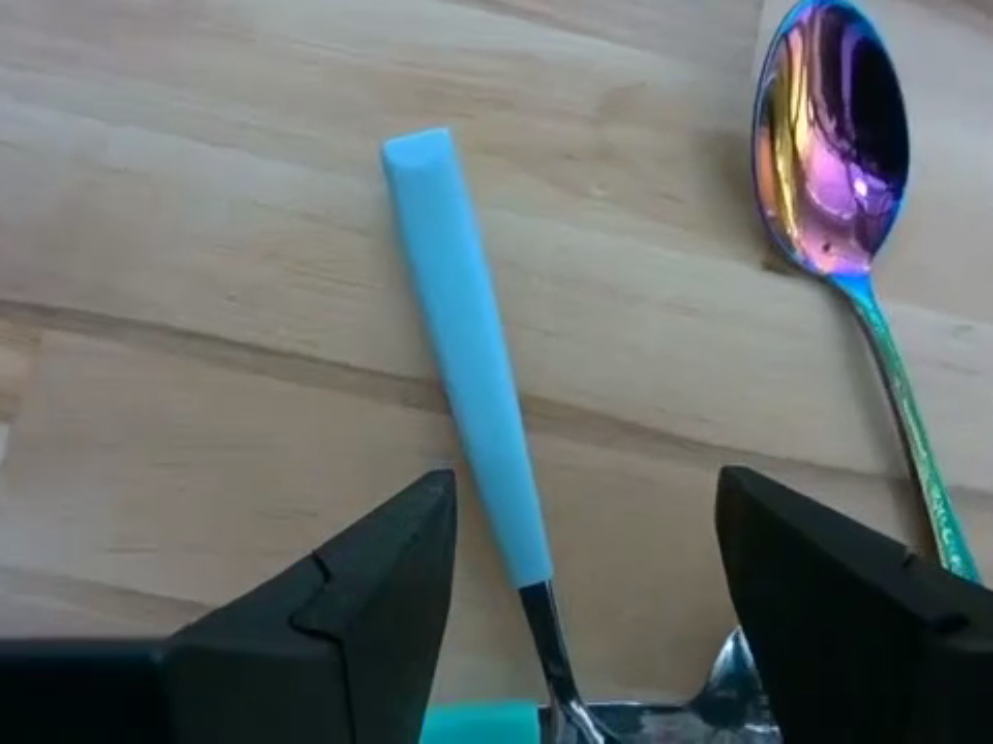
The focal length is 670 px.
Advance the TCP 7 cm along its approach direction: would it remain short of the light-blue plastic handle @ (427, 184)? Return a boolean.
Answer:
False
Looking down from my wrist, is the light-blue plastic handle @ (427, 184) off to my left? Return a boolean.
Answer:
True
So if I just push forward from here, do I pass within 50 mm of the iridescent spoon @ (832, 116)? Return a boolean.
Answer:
False
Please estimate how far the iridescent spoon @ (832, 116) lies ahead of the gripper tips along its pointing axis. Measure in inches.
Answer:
About 1.7 in.
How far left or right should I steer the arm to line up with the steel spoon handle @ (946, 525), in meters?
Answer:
0.076 m to the right.
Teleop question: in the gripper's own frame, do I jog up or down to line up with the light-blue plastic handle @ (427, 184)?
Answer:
Up.
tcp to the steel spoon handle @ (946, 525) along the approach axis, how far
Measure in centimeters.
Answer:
About 2.1 cm.
